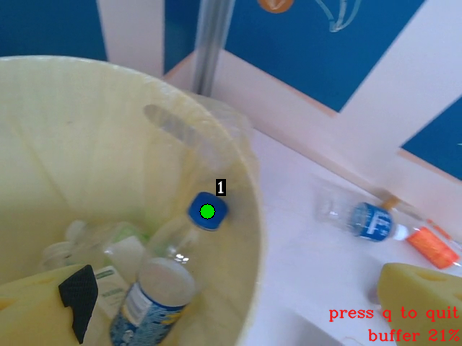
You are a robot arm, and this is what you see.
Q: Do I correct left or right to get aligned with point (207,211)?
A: left
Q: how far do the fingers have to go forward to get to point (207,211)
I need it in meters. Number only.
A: 0.123
